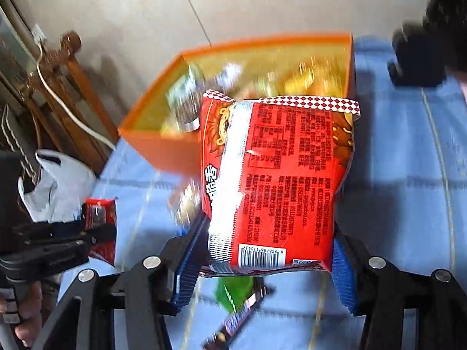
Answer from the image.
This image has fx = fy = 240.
Q1. Imagine someone sliding the red packet at (276, 159) over to the orange box at (169, 152). Right or left, in the image?
1: right
2: left
A1. 2

Q2. Is the red packet at (276, 159) wider than what fits between fingers that open to 90 millimetres?
1: No
2: Yes
A2. 1

Q3. If the gripper picked up the orange box at (169, 152), would it bring it closer to the camera or farther from the camera to place it at the red packet at (276, 159)?
1: closer
2: farther
A3. 1

